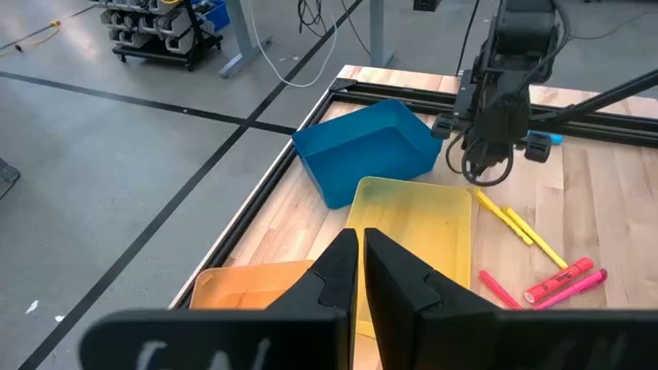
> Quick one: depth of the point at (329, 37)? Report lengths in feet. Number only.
10.3
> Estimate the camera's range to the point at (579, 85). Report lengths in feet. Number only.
7.5
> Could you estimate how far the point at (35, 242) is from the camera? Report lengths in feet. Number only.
5.9
